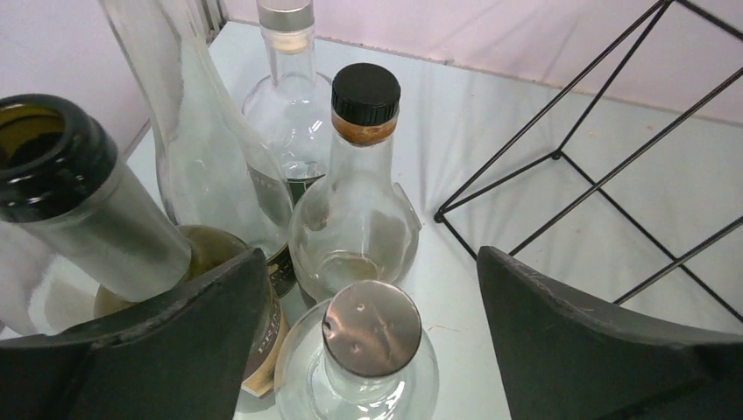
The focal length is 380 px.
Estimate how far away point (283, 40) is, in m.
0.23
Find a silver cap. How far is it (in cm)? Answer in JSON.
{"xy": [372, 330], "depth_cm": 11.9}
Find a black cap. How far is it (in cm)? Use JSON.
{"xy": [364, 101], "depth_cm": 14.7}
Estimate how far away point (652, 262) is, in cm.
41.5
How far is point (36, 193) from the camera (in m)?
0.07
